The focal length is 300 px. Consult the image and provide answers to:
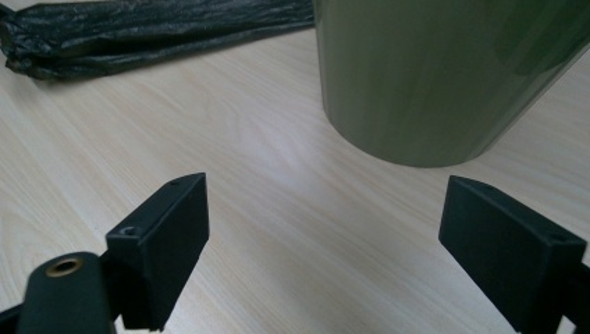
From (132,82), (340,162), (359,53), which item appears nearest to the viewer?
(359,53)

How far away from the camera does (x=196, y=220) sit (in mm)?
87

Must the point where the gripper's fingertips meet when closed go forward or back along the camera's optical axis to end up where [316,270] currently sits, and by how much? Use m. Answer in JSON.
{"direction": "forward", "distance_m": 0.087}

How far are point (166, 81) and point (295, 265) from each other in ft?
0.768

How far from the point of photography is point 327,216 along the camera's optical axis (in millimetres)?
221

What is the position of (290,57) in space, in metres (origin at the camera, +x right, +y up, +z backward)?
(-0.005, 0.118, -0.328)

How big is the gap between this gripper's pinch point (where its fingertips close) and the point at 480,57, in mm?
109

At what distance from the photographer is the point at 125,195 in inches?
9.38

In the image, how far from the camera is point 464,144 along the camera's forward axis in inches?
8.30

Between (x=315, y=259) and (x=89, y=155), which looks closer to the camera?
(x=315, y=259)

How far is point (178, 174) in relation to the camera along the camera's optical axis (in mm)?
247

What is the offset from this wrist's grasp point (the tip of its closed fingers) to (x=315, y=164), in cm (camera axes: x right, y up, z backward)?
(0.8, 0.8, -13.4)

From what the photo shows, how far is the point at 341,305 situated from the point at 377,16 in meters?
0.166

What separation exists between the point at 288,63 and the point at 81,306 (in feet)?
0.999

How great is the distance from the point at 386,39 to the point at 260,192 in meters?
0.137

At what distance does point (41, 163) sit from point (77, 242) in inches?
3.79

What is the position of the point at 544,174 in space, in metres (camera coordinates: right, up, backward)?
(0.192, -0.006, -0.230)

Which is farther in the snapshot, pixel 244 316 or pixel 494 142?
pixel 494 142

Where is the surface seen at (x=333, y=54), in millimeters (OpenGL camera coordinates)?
(26, 75, -202)

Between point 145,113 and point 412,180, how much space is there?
24.8cm

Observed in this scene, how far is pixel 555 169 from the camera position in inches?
9.14

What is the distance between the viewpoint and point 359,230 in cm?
21.3

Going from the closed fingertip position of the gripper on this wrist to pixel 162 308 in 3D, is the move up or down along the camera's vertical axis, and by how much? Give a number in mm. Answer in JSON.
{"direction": "down", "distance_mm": 26}

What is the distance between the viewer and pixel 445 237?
0.097 metres

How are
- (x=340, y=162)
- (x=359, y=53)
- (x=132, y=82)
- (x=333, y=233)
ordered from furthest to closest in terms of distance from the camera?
(x=132, y=82)
(x=340, y=162)
(x=333, y=233)
(x=359, y=53)

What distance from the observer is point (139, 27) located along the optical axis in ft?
1.137

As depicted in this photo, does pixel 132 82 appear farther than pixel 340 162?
Yes
